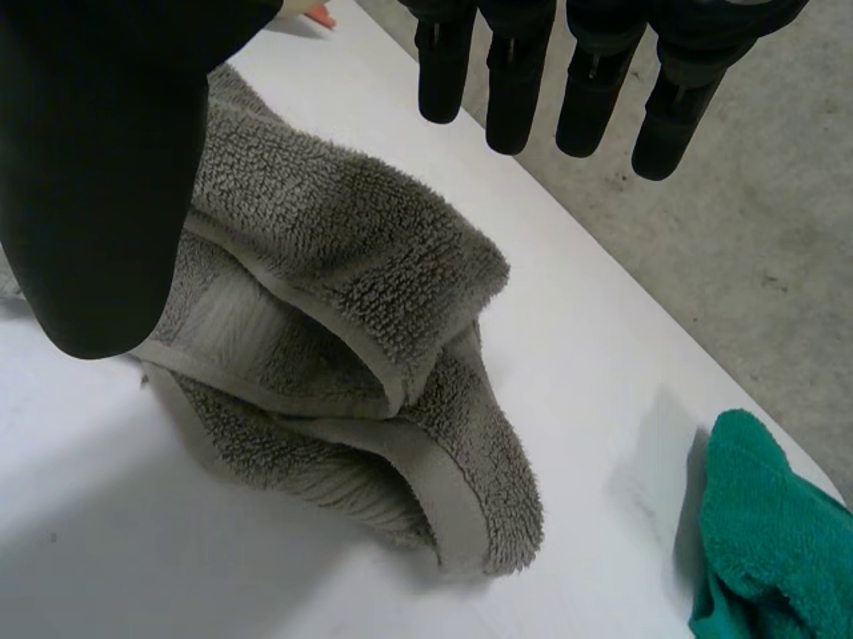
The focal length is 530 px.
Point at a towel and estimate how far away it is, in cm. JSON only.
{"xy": [335, 266], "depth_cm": 18.5}
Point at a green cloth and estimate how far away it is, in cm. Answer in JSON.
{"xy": [767, 534], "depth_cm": 27.5}
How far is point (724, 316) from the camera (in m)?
0.634
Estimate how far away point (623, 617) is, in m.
0.255
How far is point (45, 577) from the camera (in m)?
0.138
